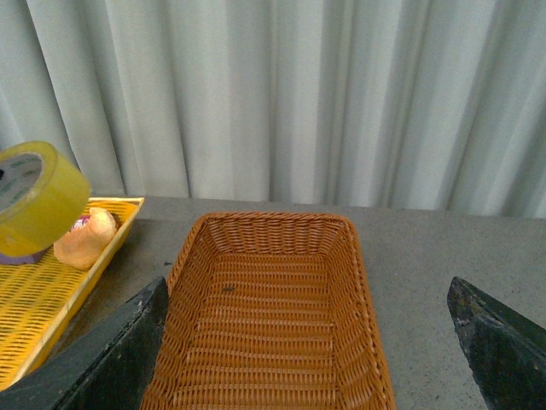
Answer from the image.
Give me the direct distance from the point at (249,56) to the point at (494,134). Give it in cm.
approx. 46.2 cm
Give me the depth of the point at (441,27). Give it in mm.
approx. 541 mm
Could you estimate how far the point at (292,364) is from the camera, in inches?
approx. 14.6 in
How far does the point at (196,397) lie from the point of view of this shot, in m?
approx. 0.339 m
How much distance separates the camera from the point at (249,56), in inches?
approx. 22.3 in
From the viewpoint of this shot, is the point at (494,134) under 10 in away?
no
